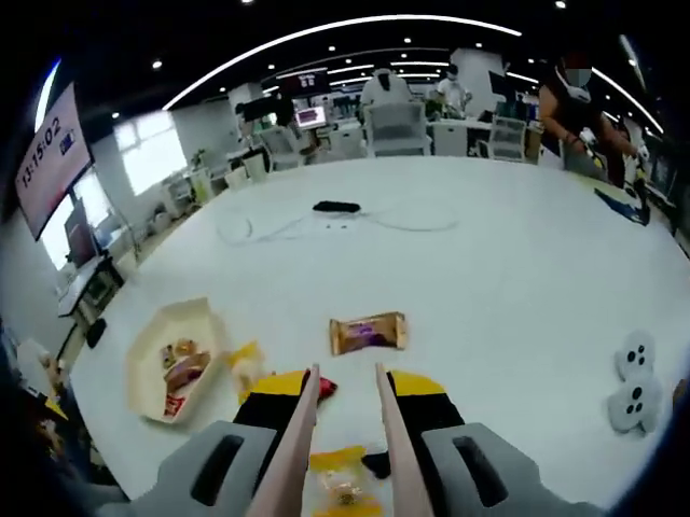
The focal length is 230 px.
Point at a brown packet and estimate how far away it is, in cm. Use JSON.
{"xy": [369, 333], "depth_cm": 23.1}
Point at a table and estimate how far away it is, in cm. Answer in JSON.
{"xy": [518, 269], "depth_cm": 27.7}
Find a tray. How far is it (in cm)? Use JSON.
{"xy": [204, 320], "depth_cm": 29.3}
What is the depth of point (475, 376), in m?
0.18
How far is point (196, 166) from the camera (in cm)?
310.4
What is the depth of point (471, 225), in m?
0.38
